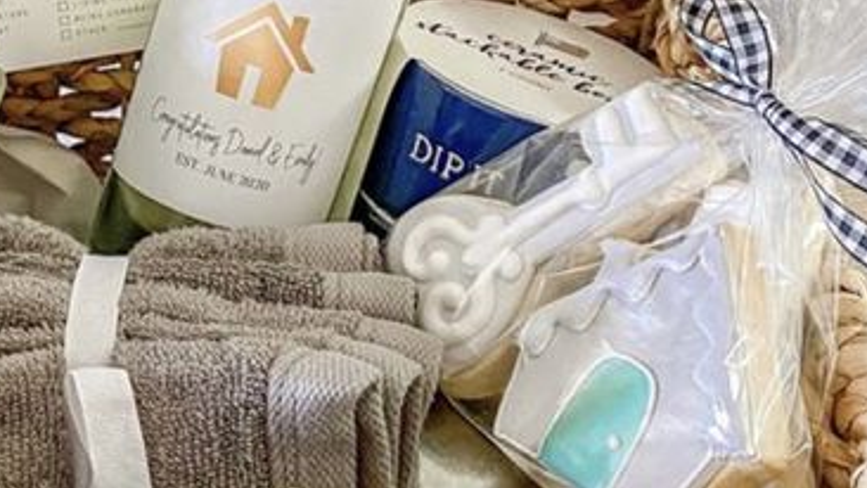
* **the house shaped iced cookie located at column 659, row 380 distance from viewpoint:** 704 mm
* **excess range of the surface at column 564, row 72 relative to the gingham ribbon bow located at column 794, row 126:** 116 mm
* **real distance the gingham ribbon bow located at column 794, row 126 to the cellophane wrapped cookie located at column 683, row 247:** 47 mm
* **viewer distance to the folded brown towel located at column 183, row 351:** 695 mm
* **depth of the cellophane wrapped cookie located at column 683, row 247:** 723 mm
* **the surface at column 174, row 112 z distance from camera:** 835 mm
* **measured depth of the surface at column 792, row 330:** 712 mm
